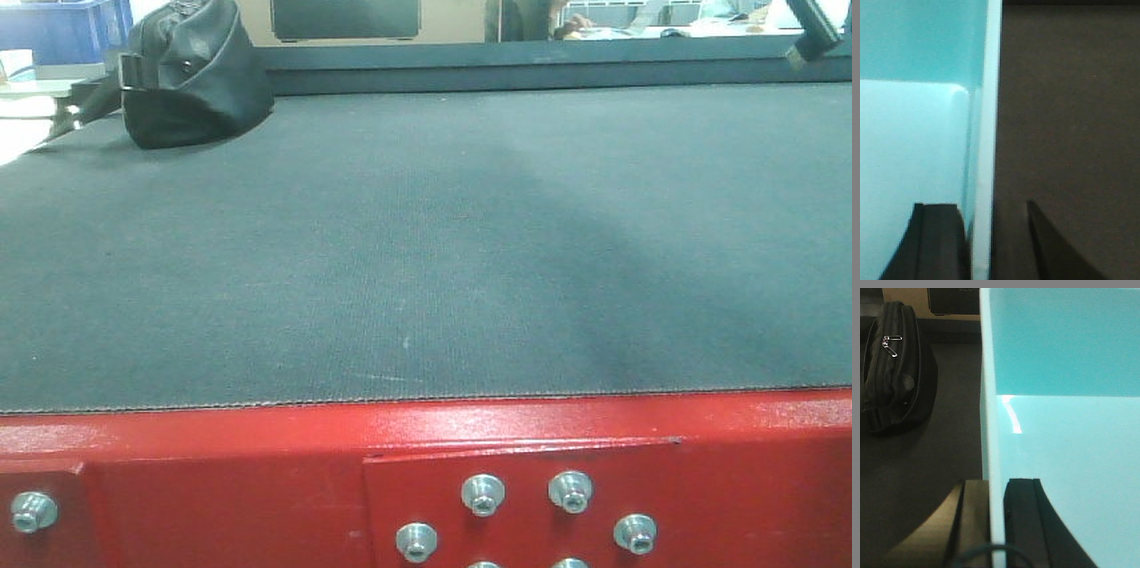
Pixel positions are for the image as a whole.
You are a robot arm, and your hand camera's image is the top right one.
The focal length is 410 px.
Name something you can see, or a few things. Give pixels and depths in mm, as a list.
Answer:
- dark grey conveyor belt [1120, 143]: 627 mm

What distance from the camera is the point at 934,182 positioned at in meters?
0.219

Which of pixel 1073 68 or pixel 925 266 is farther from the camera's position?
pixel 1073 68

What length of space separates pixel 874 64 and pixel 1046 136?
42.9 centimetres

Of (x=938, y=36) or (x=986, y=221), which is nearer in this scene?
(x=986, y=221)

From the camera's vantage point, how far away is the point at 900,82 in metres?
0.234

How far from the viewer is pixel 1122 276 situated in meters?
0.501

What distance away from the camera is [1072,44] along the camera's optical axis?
760mm

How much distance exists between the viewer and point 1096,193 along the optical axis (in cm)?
57.1

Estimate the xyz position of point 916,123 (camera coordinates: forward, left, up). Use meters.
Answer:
(0.227, 0.046, 0.009)

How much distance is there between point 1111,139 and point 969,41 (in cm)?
46.8

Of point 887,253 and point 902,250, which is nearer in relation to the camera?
point 902,250

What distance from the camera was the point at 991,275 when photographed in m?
0.090

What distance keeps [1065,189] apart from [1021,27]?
1.170ft

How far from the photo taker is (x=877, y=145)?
219 mm

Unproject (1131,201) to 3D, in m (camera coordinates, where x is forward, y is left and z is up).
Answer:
(0.565, -0.171, -0.080)

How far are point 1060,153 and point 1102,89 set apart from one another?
0.153 meters

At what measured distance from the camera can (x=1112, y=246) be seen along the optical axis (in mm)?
525
